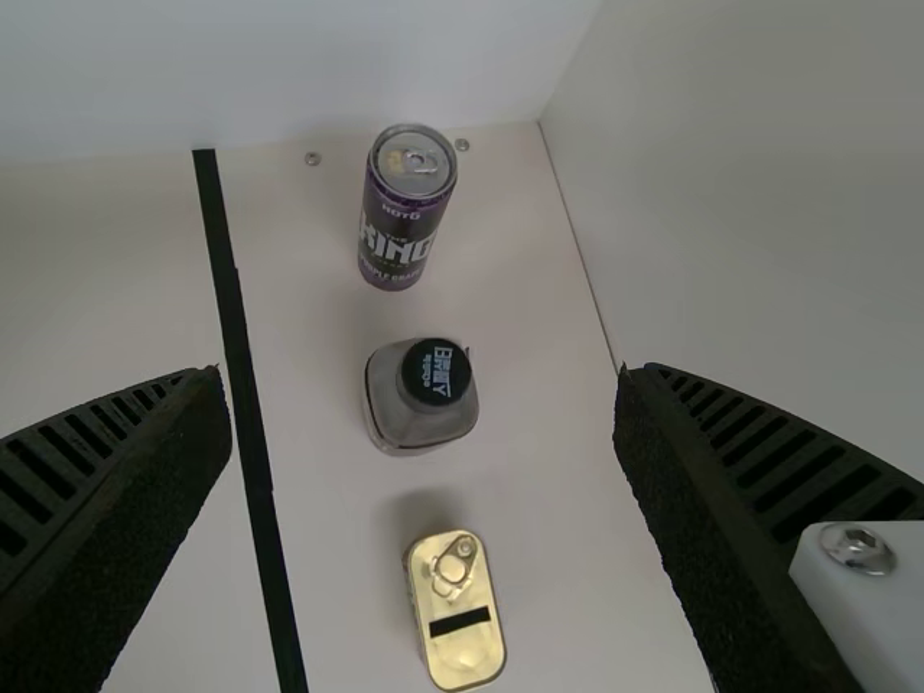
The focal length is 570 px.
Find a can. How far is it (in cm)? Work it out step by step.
Location: (412, 169)
Opposite edges: (364, 194), (440, 219)
Span in the image = sqrt((440 - 364)^2 + (219 - 194)^2) = 80 px
Real span: about 5.1 cm
Depth = focal length * real span / span in the image = 570 * 5.1 / 80 = 36.3 cm
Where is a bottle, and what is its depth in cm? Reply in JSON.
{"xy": [422, 396], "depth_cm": 29.7}
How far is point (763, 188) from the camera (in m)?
0.33
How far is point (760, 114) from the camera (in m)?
0.32
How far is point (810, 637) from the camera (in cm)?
5.7
